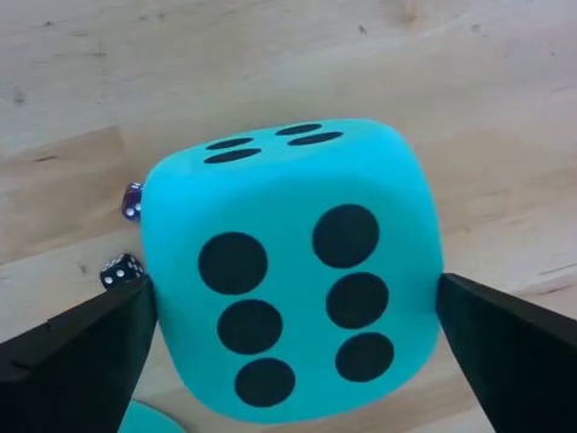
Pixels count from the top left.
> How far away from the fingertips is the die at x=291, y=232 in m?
0.018 meters
